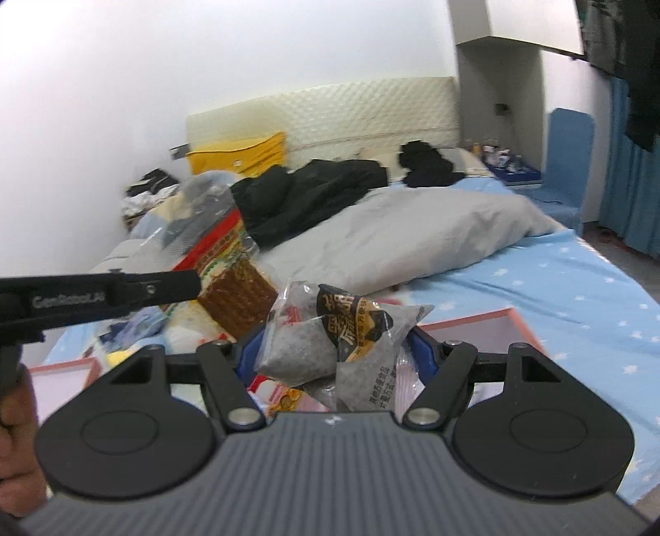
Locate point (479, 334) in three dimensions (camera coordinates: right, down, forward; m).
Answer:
(0.236, 0.129, 0.445)

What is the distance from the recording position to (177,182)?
76.90 inches

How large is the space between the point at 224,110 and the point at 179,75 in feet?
1.592

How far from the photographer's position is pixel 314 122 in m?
1.799

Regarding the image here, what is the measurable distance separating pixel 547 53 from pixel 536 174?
0.788 meters

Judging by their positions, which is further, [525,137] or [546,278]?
[525,137]

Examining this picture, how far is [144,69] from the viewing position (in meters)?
1.584

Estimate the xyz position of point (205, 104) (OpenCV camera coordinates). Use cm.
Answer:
(-88.8, -103.7, 177.9)

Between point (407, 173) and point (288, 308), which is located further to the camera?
point (407, 173)

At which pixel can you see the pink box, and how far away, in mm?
[487,330], 442 mm

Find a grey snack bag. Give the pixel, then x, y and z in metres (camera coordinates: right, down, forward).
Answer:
[330,334], at (-0.002, 0.033, 0.123)

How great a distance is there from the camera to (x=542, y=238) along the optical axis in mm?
761

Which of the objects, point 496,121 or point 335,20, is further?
point 496,121

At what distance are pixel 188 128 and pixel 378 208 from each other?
1.635m

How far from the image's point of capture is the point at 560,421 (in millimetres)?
44

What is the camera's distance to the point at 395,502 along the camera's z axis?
35mm

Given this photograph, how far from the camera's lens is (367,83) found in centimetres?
169.6

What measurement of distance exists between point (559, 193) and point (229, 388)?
6.380 feet

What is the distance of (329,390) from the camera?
114mm
